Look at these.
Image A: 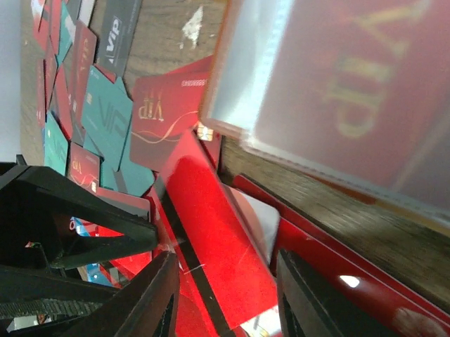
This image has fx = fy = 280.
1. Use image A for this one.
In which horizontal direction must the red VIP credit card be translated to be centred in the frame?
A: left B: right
B
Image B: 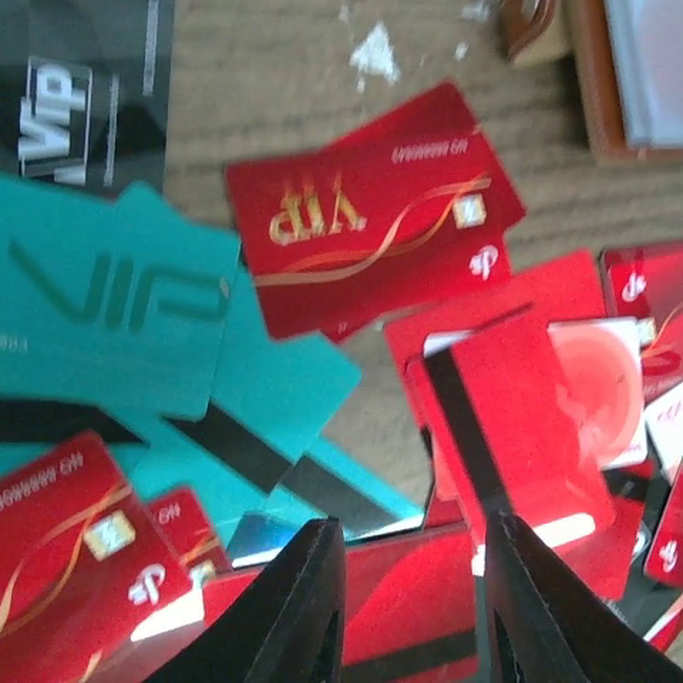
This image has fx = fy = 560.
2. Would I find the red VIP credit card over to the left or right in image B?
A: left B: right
A
